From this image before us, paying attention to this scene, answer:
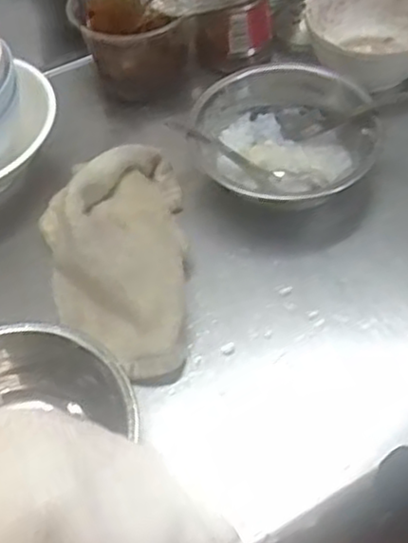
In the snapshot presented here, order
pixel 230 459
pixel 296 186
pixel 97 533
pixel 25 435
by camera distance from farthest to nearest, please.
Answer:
1. pixel 296 186
2. pixel 230 459
3. pixel 25 435
4. pixel 97 533

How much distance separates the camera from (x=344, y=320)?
1.683ft

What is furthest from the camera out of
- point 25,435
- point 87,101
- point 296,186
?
point 87,101

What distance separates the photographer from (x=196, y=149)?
568 mm

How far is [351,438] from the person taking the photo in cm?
46.9

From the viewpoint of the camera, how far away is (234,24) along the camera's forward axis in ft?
2.082

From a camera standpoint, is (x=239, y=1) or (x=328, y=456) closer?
(x=328, y=456)

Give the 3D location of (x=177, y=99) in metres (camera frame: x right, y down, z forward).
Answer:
(-0.025, -0.165, 0.694)

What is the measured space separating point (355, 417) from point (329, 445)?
25 mm

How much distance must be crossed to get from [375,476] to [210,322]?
0.490ft

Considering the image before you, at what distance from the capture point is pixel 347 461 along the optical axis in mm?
460

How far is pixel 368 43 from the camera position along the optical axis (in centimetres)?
69.2

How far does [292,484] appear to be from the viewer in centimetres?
45.6

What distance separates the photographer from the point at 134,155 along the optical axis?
559 millimetres

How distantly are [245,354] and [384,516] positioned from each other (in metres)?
0.133

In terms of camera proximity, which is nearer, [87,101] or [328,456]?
[328,456]

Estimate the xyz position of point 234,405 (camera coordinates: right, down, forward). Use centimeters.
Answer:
(2.0, 8.5, 48.5)

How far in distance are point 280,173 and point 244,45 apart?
150 mm

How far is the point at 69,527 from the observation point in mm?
228

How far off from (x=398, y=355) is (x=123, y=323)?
0.186m

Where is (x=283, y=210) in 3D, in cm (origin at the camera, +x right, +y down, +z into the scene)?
(6.4, -4.9, 58.7)

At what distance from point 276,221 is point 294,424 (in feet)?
0.556
